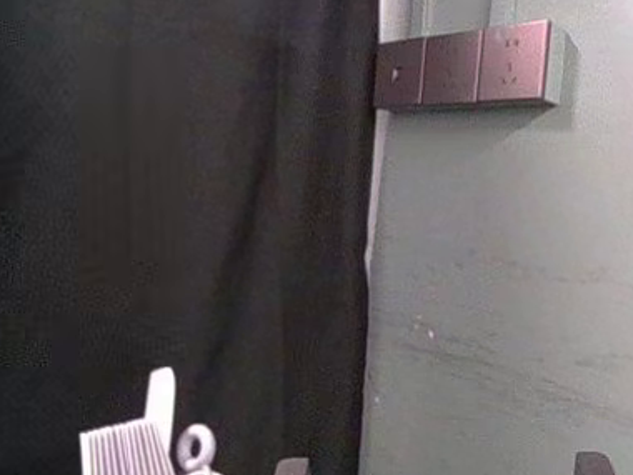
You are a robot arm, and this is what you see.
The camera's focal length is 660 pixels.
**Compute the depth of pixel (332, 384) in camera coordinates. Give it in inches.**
Approximately 35.5 inches

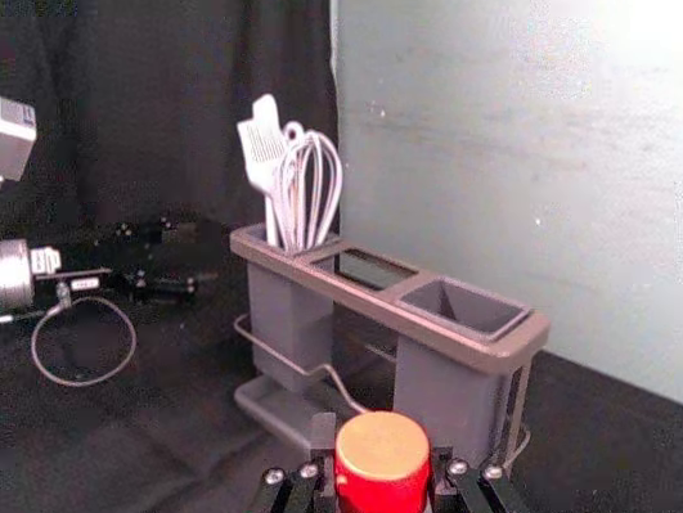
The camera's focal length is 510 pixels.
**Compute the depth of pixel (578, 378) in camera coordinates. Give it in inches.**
Approximately 19.8 inches

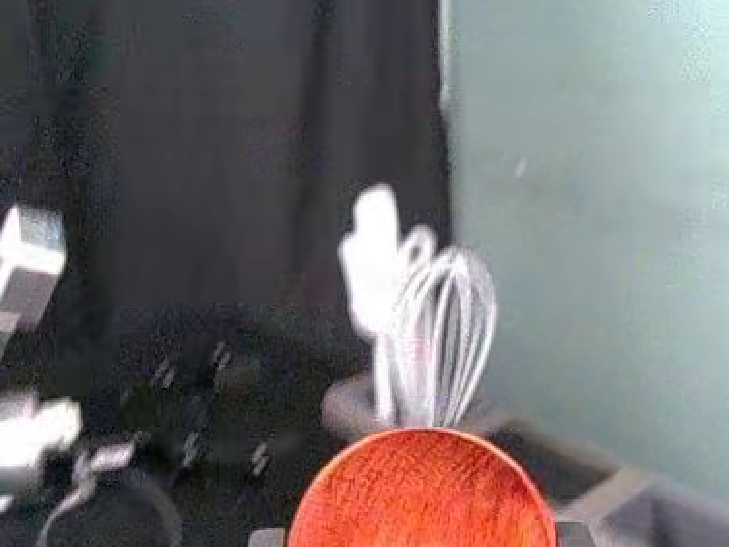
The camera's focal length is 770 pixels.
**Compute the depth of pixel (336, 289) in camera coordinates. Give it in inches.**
Approximately 41.4 inches

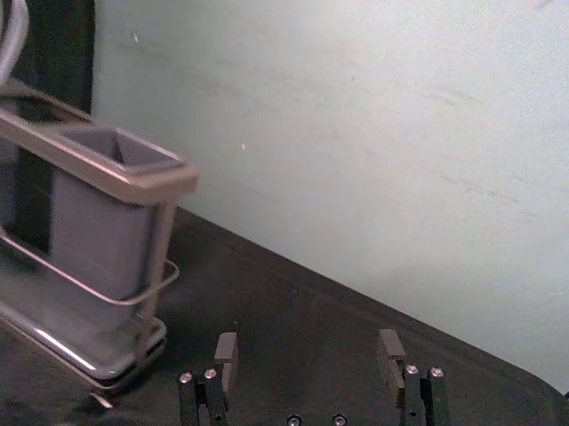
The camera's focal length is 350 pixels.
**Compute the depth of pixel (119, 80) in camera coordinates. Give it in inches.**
Approximately 32.9 inches

